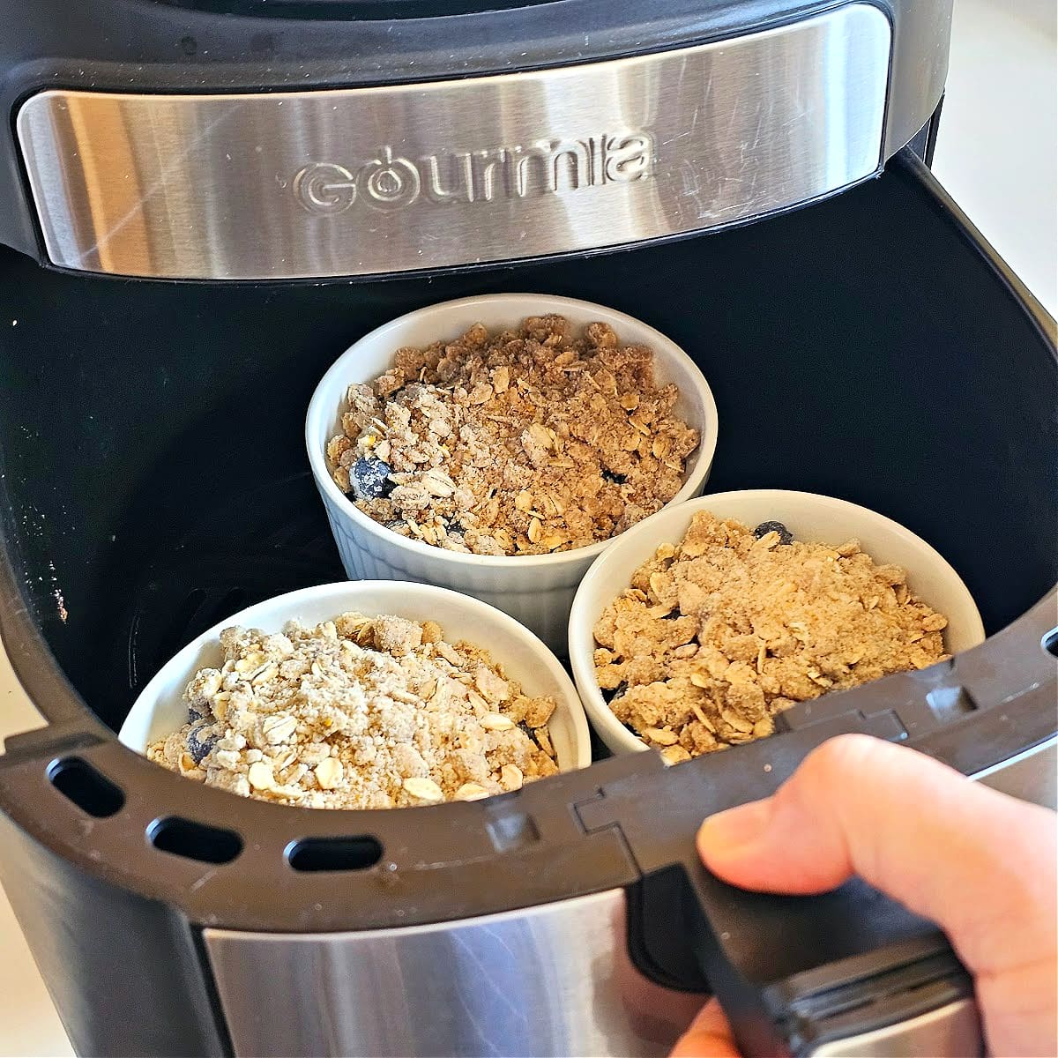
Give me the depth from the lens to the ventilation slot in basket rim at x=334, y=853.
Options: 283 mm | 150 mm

283 mm

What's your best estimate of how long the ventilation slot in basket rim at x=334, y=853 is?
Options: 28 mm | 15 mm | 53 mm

15 mm

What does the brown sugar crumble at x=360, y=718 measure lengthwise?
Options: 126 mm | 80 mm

80 mm

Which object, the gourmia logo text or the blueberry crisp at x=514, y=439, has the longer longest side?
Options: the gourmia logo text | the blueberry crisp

the blueberry crisp

